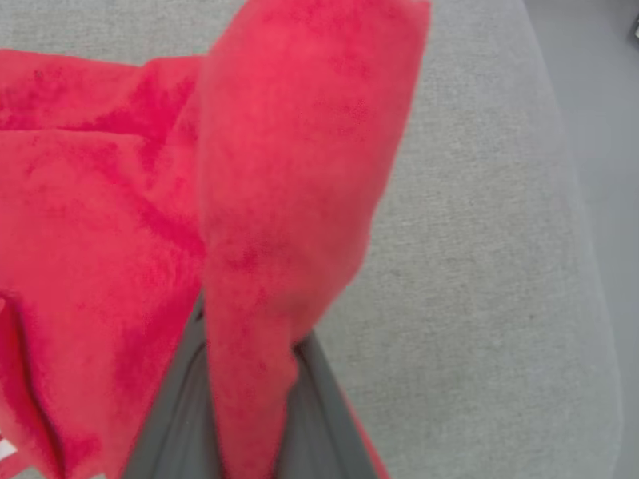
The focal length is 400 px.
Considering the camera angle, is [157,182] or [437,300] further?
[437,300]

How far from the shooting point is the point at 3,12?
0.589ft

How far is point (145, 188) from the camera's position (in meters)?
0.143

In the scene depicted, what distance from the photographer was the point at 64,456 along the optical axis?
12.7 cm

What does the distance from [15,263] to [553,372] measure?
0.830 ft

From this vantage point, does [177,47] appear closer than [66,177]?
No

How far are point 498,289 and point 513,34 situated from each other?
164 mm

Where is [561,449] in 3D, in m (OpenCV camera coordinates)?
(0.118, 0.104, 0.214)

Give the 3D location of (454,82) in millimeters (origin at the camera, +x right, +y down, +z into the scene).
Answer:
(76, -90, 242)

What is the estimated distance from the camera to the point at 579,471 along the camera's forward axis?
0.704 feet

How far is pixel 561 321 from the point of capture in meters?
0.225

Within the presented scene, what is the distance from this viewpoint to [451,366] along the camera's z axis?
8.10 inches

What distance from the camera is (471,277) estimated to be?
0.217 meters

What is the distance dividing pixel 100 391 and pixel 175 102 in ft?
0.400

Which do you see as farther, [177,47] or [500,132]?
[500,132]

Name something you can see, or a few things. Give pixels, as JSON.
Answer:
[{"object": "garment", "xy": [293, 113]}]

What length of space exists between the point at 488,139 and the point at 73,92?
215 millimetres

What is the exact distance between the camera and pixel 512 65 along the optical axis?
0.258 meters
